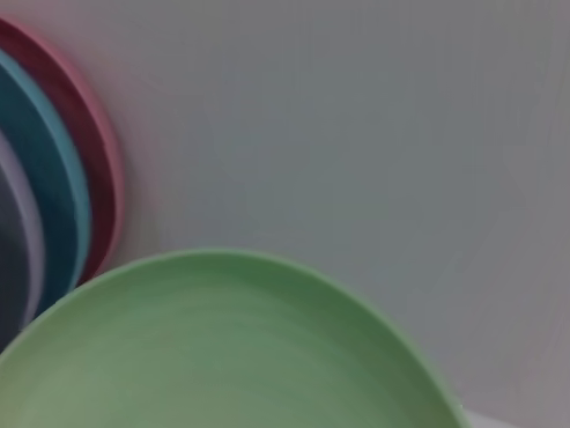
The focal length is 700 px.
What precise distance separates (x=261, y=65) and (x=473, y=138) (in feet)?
0.396

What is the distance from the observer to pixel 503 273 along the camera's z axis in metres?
0.384

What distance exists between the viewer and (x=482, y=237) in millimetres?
377

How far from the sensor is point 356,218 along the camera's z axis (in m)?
0.406

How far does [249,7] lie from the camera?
1.211 feet

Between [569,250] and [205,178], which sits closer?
[569,250]

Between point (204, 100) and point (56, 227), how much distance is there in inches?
4.34

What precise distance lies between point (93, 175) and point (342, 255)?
15.7 cm

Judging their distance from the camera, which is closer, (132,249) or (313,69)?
(313,69)

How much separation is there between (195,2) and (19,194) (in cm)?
13.6

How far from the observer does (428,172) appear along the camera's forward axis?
1.221 ft

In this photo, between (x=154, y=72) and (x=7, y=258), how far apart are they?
0.434 ft

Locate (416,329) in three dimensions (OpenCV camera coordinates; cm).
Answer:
(8.1, 7.1, 42.9)

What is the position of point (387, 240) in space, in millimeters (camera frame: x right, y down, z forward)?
(60, 15, 403)

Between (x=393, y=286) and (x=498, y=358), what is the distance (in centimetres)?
7.6

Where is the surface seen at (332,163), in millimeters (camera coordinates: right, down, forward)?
(27, -29, 395)

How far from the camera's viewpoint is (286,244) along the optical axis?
1.435 ft

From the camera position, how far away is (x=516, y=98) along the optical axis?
0.334 m

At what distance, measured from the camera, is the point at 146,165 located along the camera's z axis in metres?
0.454

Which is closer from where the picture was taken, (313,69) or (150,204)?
(313,69)

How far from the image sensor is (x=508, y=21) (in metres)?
0.317
